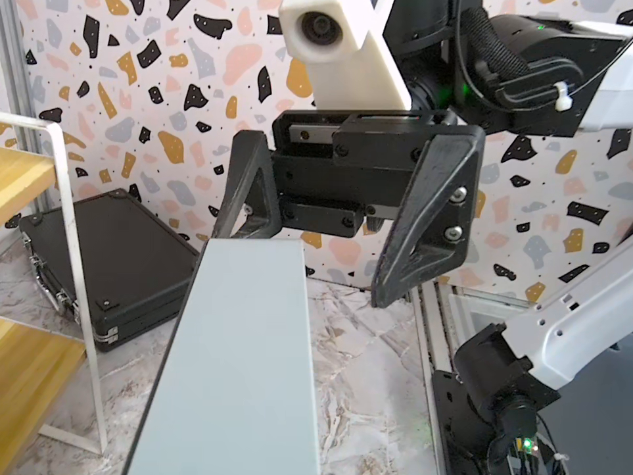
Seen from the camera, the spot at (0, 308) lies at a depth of 0.564 m.
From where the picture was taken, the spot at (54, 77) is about 0.683 m away.
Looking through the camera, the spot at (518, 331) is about 0.509 m away.
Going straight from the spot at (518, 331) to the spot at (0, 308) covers 0.667 m.
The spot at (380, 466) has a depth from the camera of 0.529 m.
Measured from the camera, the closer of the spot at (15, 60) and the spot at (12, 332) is the spot at (12, 332).
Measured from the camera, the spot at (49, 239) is 0.619 m away.
